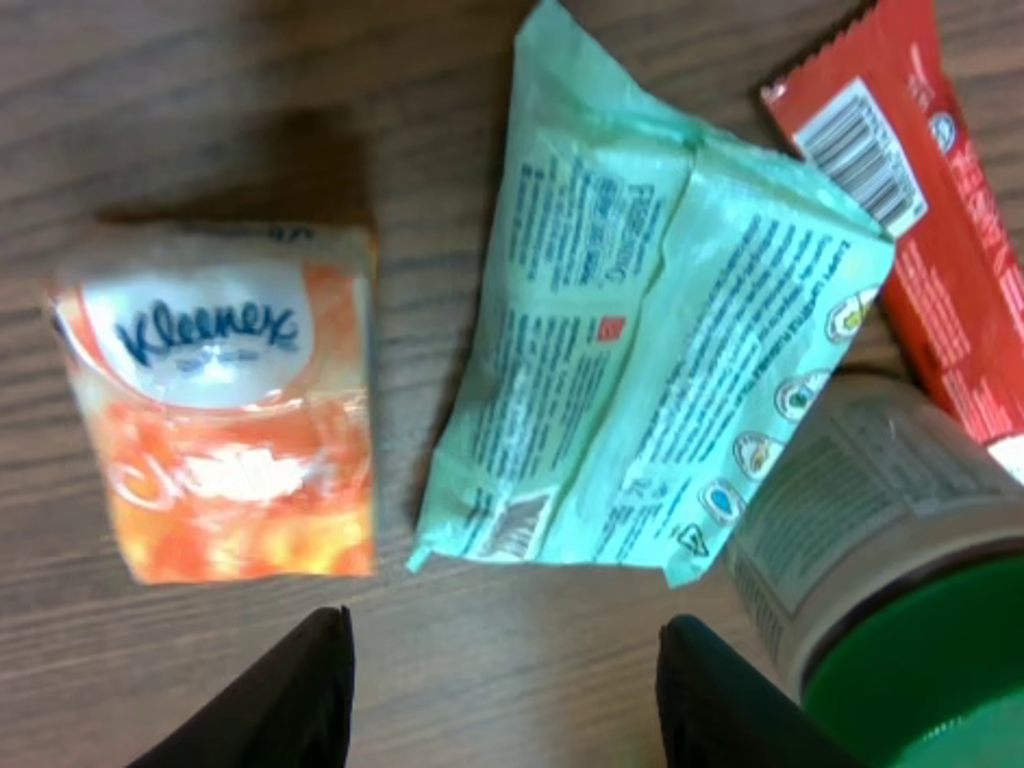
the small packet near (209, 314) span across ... 0.049 m.
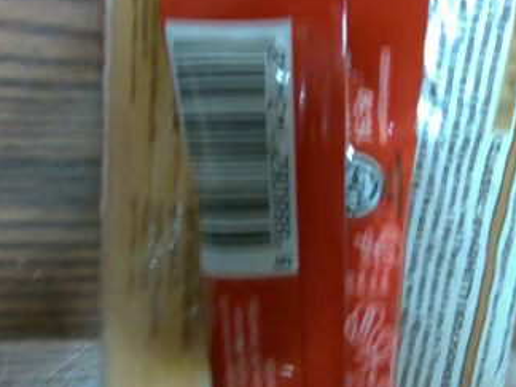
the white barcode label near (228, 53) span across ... 0.014 m.
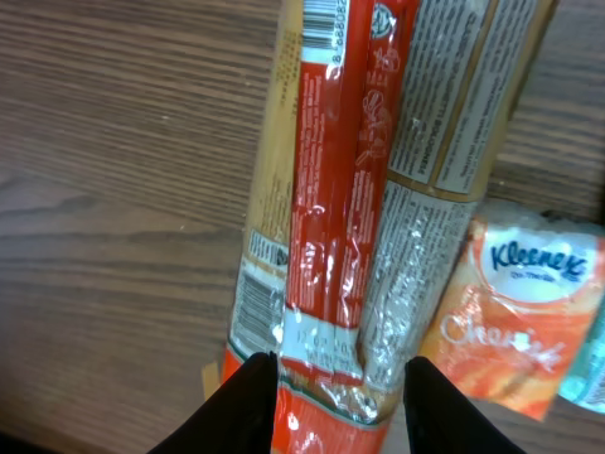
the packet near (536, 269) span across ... 0.047 m.
